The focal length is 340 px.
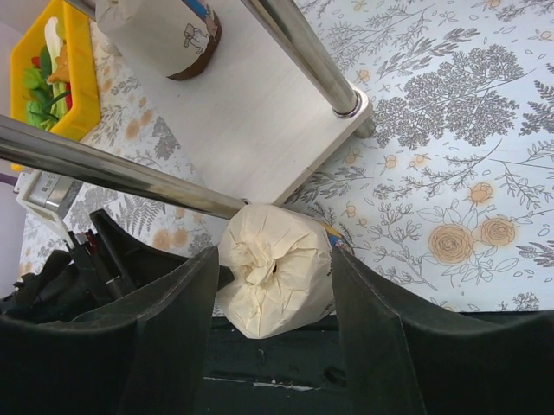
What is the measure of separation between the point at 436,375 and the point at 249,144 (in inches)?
14.12

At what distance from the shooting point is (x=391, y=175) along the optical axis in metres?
0.37

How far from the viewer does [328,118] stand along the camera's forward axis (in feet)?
1.14

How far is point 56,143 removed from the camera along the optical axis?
0.677ft

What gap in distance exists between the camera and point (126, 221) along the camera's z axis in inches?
23.15

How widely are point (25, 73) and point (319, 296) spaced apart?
941 mm

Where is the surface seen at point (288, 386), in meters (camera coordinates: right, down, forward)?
(0.013, 0.199, 0.385)

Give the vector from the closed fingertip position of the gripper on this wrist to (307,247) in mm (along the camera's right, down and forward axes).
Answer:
(26, 11, 129)

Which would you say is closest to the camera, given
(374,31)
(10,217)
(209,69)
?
(374,31)

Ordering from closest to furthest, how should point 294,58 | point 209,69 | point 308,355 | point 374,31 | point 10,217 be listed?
point 294,58
point 308,355
point 374,31
point 209,69
point 10,217

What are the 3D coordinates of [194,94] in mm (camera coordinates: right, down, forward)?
(-113, -158, 460)

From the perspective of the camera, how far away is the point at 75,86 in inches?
25.72

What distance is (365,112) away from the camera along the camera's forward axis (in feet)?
1.10

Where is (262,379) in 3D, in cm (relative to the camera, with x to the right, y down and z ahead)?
(-1.7, 20.0, 40.3)

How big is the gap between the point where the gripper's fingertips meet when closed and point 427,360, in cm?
9.8

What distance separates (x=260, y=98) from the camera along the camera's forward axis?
15.69 inches

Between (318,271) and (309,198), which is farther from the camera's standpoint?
(309,198)

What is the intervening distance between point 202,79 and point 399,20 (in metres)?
0.26

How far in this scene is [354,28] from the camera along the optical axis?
426 mm

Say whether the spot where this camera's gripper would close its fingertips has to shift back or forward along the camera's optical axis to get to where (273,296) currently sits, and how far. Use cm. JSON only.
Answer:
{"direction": "forward", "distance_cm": 13.9}

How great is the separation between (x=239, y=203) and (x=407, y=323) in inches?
12.04

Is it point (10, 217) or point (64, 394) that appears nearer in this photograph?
point (64, 394)

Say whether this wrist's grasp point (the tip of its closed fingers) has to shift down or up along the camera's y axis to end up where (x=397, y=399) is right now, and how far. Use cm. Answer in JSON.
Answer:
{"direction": "down", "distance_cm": 2.0}

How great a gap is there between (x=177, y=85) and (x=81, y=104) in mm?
289

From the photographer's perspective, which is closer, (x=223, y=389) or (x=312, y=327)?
(x=312, y=327)

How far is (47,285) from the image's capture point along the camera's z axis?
10.19 inches

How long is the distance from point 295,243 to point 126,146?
479 millimetres
